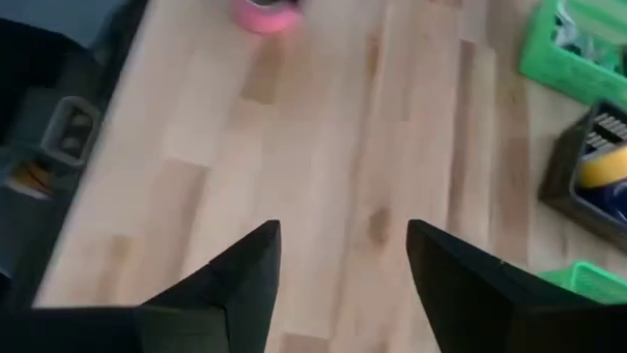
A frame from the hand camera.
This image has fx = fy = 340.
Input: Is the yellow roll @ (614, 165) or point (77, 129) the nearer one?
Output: Depth-wise, of the yellow roll @ (614, 165) and point (77, 129), the nearer is point (77, 129).
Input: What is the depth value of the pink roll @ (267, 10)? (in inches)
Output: From the lens, the pink roll @ (267, 10) is about 12.7 inches away.
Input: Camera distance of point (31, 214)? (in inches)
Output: Measured from the camera, point (31, 214) is 10.5 inches away.
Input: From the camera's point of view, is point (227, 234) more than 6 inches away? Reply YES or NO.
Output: YES
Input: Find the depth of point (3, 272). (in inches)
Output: The z-distance from the camera to point (3, 272) is 10.1 inches.
